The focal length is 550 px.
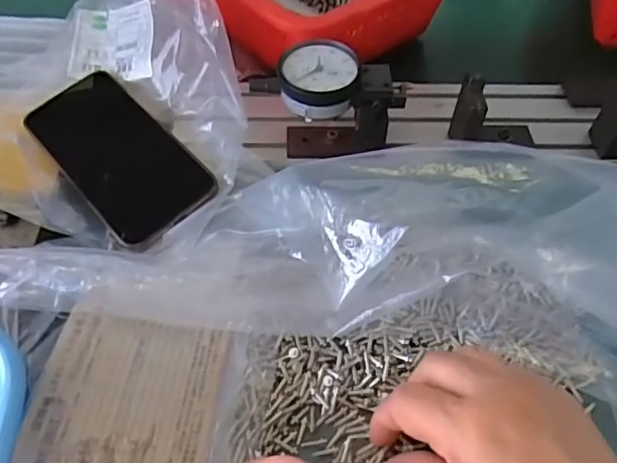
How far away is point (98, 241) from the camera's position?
37.1cm

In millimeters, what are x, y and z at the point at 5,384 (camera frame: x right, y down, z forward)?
(-138, 70, 252)

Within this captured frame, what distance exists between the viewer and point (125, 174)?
0.396 meters

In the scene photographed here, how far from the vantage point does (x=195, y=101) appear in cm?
42.0

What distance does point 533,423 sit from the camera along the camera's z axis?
23.9 cm

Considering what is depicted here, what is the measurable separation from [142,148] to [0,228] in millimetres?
110

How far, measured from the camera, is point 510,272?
369mm

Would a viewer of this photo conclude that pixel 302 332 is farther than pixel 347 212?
Yes

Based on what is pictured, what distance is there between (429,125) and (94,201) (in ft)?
0.839

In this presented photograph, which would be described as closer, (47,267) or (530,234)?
(47,267)

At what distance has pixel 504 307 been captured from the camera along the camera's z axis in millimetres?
358

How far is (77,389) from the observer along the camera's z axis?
0.289 meters

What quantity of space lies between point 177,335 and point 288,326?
68mm

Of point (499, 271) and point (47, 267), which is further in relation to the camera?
point (499, 271)

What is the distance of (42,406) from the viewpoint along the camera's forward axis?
10.97 inches

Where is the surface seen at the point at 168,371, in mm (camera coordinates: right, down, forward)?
(-77, 77, 306)

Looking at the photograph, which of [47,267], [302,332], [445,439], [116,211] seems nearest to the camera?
[445,439]

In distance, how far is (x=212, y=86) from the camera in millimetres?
411

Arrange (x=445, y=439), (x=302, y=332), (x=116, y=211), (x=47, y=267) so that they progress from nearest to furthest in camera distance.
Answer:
(x=445, y=439), (x=47, y=267), (x=302, y=332), (x=116, y=211)

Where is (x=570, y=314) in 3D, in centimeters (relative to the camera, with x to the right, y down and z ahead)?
(16.9, 5.4, 35.6)

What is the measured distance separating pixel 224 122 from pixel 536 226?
23.0cm

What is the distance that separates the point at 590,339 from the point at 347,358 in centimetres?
15.5

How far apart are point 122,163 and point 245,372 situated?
180 mm
